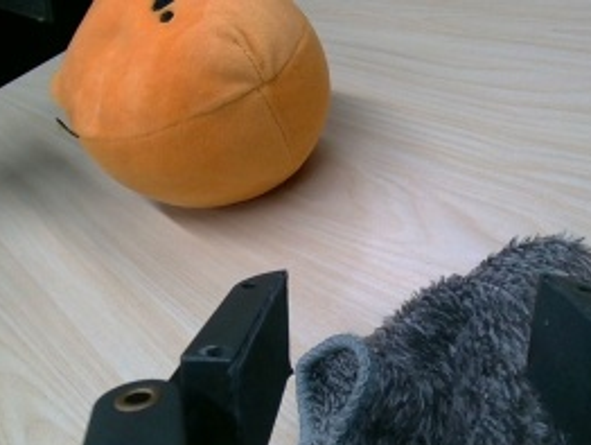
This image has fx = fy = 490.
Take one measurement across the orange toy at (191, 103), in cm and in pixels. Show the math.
Actual size ≈ 13.2 cm
Endpoints: (59, 103), (328, 103)
Apparent size = 328 - 59 = 269 px
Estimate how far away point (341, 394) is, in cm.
14.5
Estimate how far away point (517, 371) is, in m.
0.13
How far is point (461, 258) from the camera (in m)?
0.20
